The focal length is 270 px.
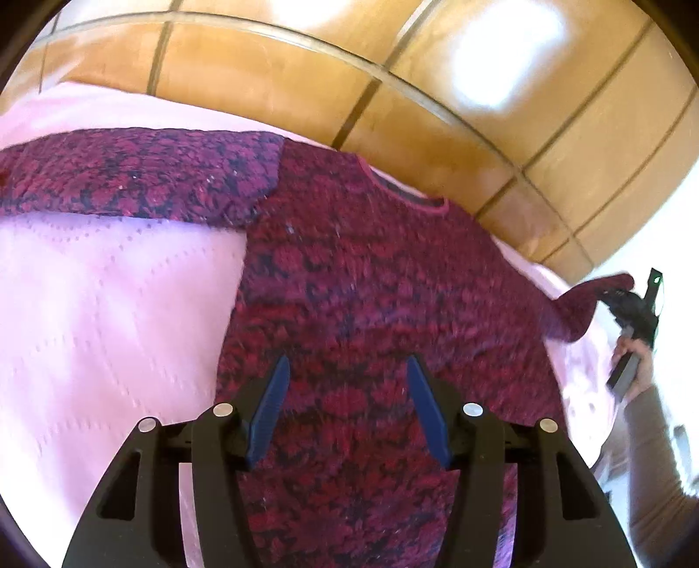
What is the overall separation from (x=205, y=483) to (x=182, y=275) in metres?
0.161

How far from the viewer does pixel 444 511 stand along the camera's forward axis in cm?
12.0

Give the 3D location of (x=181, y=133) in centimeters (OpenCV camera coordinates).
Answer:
(-17.6, -16.4, 20.6)

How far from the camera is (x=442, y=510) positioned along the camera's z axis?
0.120 meters

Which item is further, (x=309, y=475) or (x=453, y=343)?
(x=453, y=343)

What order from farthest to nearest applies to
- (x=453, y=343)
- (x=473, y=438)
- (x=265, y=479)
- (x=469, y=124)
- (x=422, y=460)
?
(x=469, y=124)
(x=453, y=343)
(x=422, y=460)
(x=265, y=479)
(x=473, y=438)

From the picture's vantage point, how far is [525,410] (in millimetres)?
208

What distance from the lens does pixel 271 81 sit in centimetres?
35.4

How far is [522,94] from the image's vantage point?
0.353 m

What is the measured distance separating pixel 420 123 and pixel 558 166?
15.94 inches

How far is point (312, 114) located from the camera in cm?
41.8

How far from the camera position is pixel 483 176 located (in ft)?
1.741

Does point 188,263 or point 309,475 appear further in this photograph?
point 188,263

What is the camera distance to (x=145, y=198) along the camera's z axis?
0.509ft

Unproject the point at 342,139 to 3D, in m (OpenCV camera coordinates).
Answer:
(-0.012, -0.288, 0.462)

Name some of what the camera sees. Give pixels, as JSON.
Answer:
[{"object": "pale pink quilted bedspread", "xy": [109, 315]}]

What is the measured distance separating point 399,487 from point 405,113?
1.781 feet

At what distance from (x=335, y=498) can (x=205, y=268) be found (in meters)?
0.176
